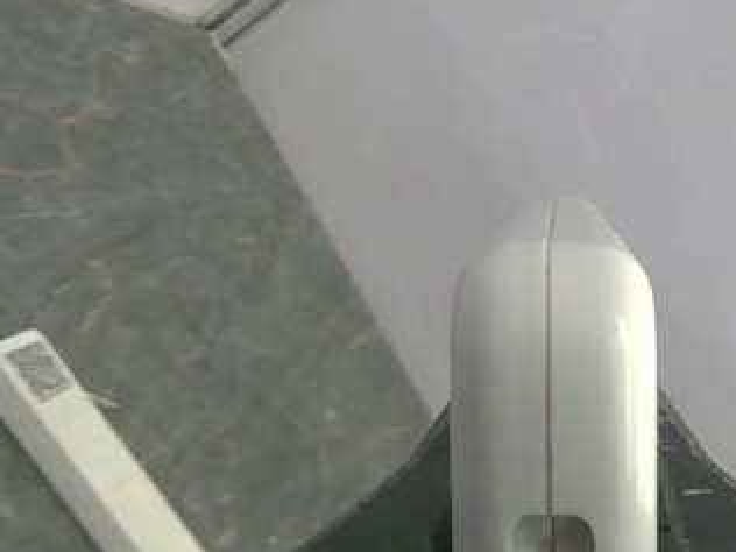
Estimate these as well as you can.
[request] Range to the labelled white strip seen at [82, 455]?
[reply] 51.6 centimetres
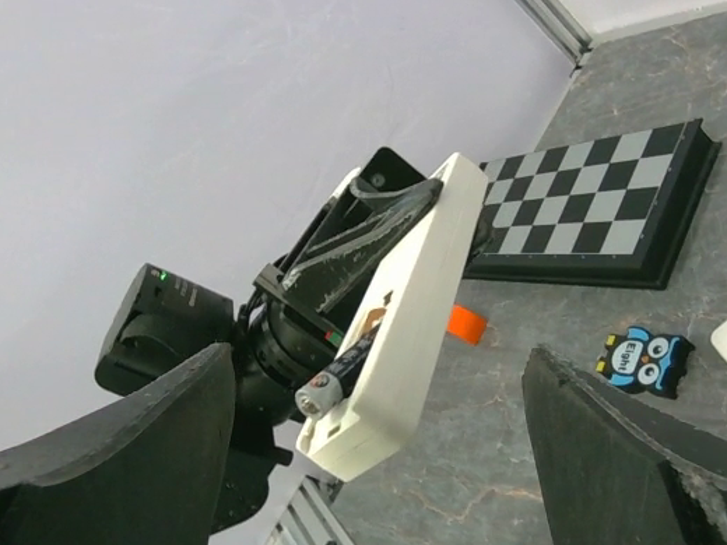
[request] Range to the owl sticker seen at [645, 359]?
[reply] 47.2 centimetres
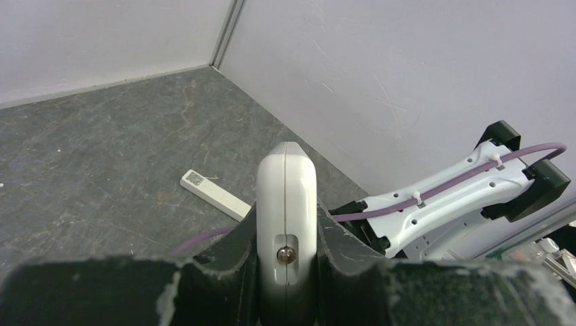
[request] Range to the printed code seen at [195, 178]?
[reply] 58.4 centimetres
